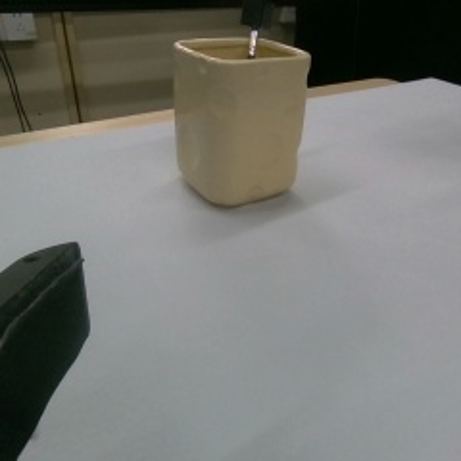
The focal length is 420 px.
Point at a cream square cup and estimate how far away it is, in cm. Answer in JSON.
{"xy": [239, 95], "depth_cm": 26.9}
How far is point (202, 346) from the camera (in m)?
0.209
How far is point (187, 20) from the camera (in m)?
1.539
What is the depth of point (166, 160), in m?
0.391
